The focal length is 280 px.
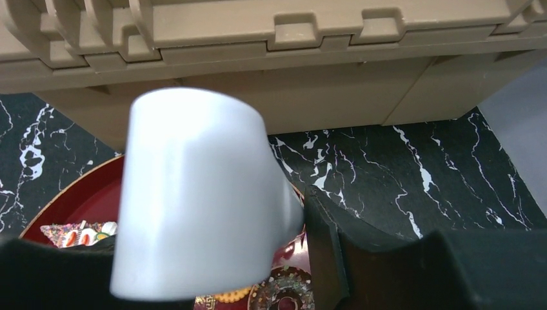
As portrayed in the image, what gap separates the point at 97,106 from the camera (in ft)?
0.70

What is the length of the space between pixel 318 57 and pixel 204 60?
6.7 cm

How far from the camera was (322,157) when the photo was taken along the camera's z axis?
0.32 m

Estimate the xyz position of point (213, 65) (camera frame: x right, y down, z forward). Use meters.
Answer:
(-0.035, -0.054, 0.164)

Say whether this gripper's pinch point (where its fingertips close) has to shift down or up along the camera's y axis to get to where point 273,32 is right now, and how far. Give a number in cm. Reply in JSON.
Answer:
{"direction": "up", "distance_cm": 8.4}

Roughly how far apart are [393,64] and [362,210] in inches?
6.01

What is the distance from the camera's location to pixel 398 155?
1.072 feet

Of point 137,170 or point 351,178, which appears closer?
point 137,170

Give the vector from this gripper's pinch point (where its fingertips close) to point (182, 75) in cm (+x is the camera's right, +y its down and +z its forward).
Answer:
(-4.8, -6.8, 2.0)

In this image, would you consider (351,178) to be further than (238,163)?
Yes

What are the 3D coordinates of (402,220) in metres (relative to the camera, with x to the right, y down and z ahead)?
(0.137, 0.067, 0.297)

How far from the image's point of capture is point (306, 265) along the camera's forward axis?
0.26m

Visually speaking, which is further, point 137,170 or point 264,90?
point 264,90

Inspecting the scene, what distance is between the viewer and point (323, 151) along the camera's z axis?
32.5cm

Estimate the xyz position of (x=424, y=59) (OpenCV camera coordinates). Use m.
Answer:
(0.117, -0.076, 0.216)

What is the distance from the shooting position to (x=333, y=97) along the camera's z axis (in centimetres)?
25.7

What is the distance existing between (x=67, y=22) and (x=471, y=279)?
0.567 feet

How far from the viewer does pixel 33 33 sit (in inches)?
5.20

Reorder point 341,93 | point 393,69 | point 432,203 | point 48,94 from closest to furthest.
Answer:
point 48,94, point 393,69, point 341,93, point 432,203

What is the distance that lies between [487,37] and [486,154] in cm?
21.2

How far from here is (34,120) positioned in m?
0.33

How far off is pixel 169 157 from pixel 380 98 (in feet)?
0.81

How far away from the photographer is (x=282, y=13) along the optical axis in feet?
0.49

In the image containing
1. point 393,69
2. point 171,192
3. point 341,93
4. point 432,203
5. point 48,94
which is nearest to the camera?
point 171,192

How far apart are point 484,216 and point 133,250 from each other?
0.36 m

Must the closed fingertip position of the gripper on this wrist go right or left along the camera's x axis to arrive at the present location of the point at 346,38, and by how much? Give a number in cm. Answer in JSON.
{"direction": "right", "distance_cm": 4.9}

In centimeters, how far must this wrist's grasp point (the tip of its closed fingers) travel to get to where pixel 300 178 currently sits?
16.6
